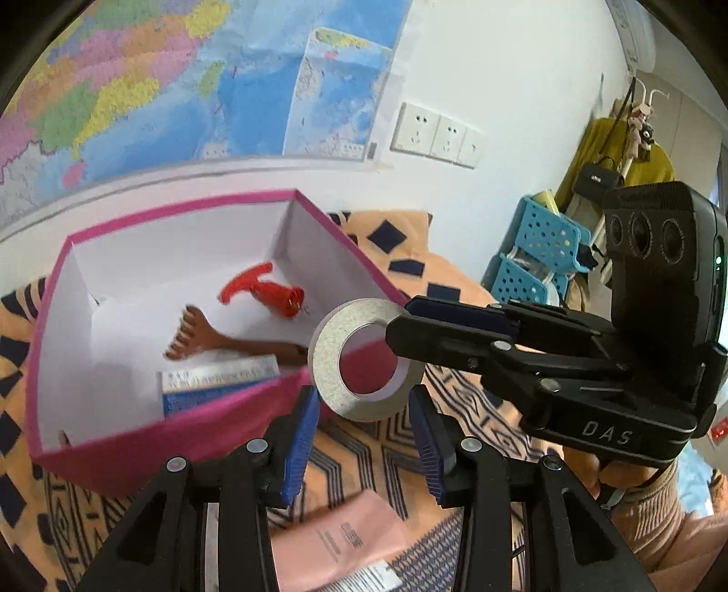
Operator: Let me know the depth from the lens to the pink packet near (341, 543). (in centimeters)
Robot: 15cm
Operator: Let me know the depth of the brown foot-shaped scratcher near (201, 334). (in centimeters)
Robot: 25cm
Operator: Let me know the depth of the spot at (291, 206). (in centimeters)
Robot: 32cm
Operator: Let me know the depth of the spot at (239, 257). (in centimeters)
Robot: 33cm
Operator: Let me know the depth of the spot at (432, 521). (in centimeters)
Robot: 19cm
